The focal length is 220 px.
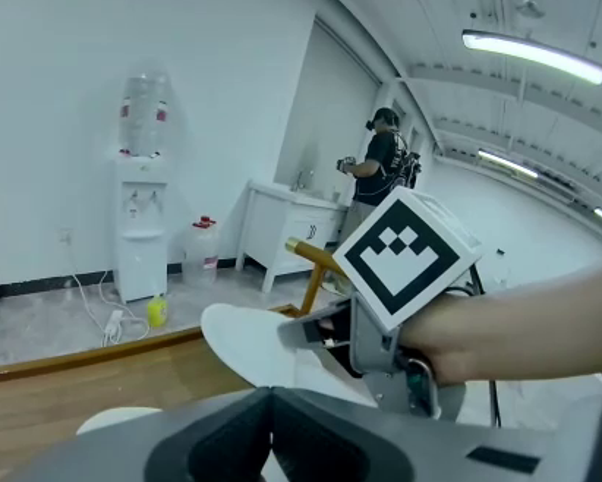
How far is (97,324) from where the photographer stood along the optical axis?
0.823 m

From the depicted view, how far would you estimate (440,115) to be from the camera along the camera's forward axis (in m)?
3.597

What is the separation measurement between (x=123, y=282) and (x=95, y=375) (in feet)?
3.885

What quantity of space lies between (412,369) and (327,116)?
255.1cm

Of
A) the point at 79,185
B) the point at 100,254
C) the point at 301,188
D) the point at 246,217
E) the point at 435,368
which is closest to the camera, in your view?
the point at 435,368

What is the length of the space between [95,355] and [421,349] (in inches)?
12.63

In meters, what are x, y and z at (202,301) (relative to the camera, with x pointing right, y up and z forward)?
(-0.660, -0.398, 1.355)

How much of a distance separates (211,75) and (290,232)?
1.229m

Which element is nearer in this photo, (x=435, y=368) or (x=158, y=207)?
(x=435, y=368)

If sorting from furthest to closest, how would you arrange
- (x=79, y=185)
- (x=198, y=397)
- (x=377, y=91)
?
(x=377, y=91) → (x=79, y=185) → (x=198, y=397)

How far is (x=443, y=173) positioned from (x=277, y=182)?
15.037 ft

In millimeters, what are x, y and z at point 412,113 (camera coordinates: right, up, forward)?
(1858, 2125, 3395)

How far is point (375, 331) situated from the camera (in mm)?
129

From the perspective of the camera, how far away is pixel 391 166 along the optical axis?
5.783 feet

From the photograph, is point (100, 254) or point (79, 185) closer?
point (79, 185)

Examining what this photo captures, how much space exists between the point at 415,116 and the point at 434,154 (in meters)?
1.684

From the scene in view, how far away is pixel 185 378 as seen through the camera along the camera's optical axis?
0.202 m

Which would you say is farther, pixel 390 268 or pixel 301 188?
pixel 301 188

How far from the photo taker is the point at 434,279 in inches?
4.48

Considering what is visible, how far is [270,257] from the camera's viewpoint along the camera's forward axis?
1.703 m

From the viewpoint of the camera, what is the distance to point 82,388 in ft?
0.421

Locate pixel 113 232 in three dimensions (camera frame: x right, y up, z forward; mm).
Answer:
(-1069, 90, 1015)

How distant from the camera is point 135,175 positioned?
926 millimetres
